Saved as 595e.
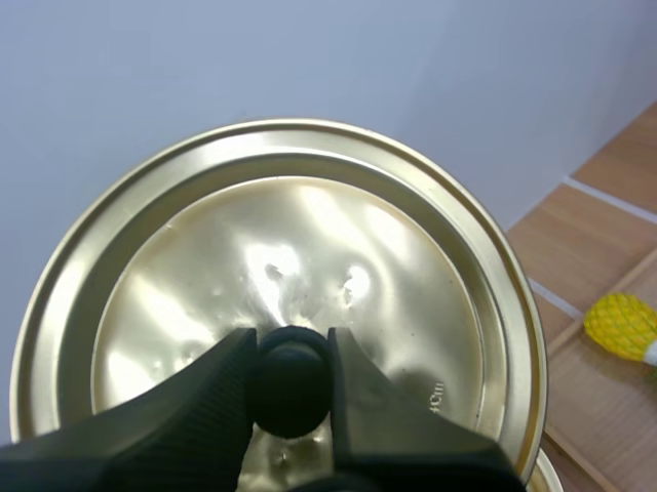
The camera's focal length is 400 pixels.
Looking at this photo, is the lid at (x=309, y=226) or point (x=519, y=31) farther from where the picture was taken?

point (x=519, y=31)

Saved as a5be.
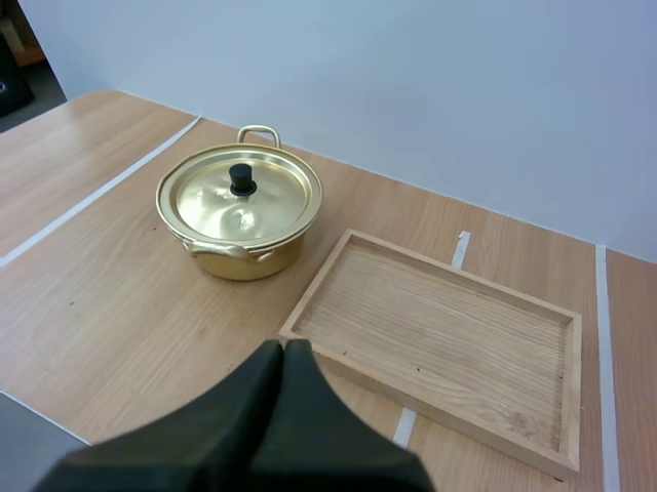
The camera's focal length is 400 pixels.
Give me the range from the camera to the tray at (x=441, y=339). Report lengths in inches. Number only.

15.3

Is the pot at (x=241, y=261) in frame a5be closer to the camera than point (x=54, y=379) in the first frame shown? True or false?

False.

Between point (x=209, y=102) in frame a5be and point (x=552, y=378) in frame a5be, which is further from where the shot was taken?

point (x=209, y=102) in frame a5be

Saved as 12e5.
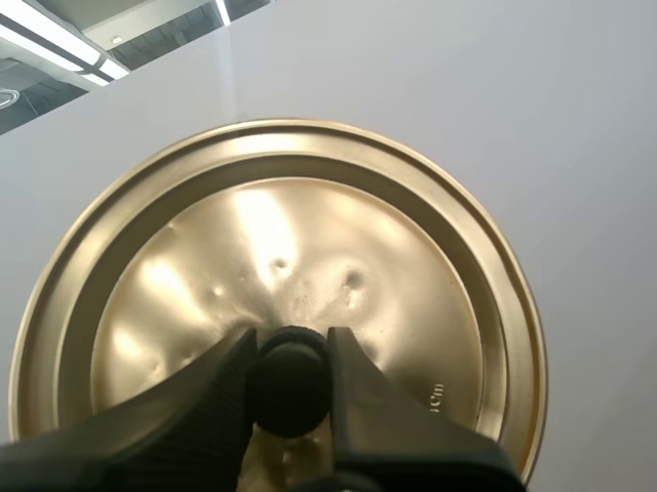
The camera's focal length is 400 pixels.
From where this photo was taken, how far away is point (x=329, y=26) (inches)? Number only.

16.5

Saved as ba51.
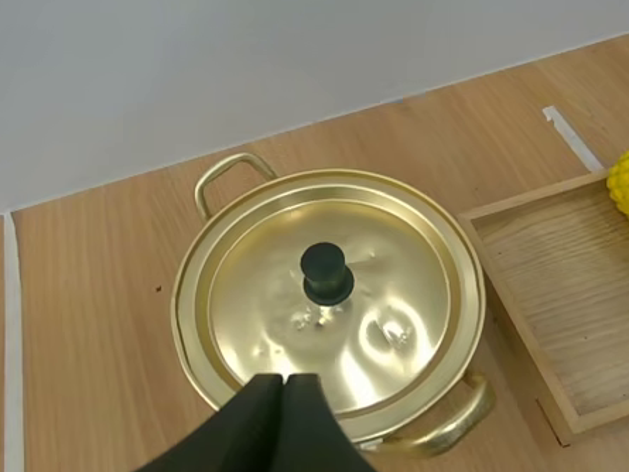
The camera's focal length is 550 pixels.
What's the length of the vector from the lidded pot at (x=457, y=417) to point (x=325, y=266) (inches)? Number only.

3.8

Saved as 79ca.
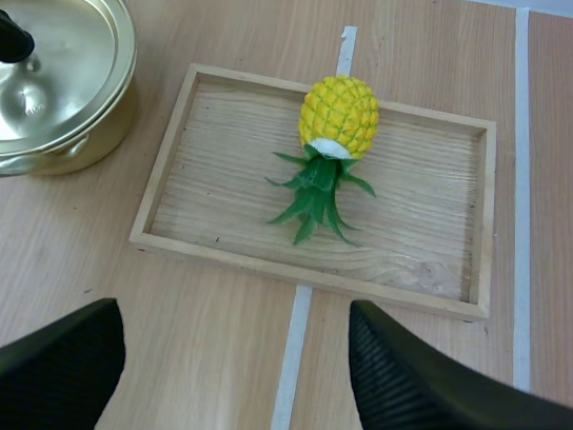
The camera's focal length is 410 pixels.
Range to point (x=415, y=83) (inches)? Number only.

14.6

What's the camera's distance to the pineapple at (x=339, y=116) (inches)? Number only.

11.2

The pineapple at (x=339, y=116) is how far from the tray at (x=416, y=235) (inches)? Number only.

4.4

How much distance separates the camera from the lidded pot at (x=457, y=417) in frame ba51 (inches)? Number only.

9.1

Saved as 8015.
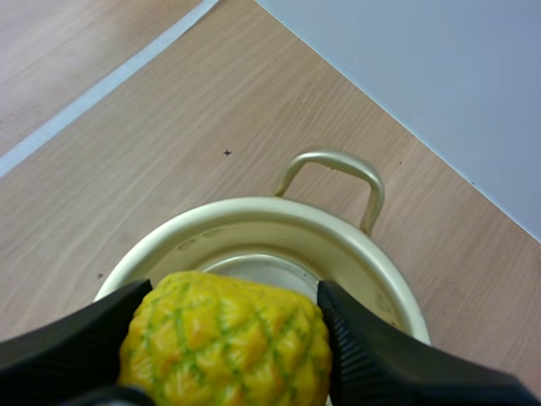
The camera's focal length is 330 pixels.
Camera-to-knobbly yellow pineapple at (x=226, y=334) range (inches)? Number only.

3.1

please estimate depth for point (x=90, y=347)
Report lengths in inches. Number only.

3.3

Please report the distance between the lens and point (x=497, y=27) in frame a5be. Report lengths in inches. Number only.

15.6

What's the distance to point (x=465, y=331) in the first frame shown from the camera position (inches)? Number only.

5.9

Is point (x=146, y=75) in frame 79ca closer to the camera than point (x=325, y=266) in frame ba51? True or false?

False.

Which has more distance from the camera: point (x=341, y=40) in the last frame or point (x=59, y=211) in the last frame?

point (x=341, y=40) in the last frame

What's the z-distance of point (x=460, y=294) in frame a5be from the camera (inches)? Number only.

16.8

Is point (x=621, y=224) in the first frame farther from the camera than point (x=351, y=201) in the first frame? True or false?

True.

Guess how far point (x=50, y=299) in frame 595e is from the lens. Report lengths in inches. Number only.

5.5

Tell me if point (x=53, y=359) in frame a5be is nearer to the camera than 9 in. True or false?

False.

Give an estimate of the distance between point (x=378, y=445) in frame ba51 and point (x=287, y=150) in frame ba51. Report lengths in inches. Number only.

10.9

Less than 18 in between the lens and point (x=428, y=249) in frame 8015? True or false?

True.

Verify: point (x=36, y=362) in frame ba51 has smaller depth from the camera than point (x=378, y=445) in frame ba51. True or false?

False.

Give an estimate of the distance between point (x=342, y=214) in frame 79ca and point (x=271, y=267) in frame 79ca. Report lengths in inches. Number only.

2.9

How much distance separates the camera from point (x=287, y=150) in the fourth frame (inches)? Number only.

18.3

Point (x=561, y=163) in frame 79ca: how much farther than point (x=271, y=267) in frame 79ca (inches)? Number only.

2.3

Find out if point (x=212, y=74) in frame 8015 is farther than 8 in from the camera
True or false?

True.

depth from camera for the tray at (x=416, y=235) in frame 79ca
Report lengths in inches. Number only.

12.6

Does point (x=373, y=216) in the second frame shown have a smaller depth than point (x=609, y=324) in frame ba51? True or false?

False.

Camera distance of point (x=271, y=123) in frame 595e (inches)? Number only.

6.0

